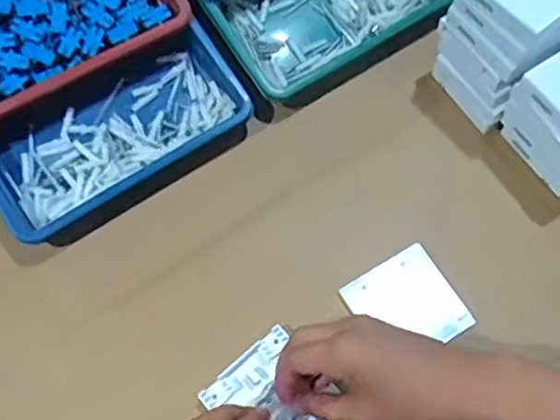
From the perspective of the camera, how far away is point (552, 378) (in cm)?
43.2

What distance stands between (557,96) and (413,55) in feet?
0.546

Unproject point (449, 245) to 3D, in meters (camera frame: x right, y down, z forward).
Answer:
(0.166, 0.035, 0.656)

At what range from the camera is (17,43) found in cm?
60.8

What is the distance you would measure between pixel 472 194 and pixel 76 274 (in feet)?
1.227

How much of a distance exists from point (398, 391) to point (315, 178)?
268 mm

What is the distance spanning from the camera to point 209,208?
0.660 m

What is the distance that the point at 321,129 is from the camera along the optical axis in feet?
2.186

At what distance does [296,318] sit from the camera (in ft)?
2.215

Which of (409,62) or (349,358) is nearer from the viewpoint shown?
(349,358)

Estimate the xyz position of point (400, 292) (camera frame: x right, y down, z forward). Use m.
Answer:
(0.105, 0.072, 0.586)

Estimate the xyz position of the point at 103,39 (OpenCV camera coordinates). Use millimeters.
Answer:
(-162, -156, 624)

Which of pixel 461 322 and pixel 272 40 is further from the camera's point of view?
pixel 272 40

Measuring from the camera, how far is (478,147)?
0.641 metres

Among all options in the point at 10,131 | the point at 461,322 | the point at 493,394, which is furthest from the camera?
the point at 10,131

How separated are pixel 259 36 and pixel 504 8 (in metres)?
0.247

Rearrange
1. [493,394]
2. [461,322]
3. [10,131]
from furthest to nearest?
[10,131]
[461,322]
[493,394]

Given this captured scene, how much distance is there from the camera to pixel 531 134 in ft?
1.951

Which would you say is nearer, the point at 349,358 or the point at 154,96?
the point at 349,358

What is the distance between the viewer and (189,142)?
2.099 ft

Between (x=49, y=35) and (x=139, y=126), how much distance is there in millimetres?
112

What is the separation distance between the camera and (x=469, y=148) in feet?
2.110

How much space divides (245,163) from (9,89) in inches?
8.61
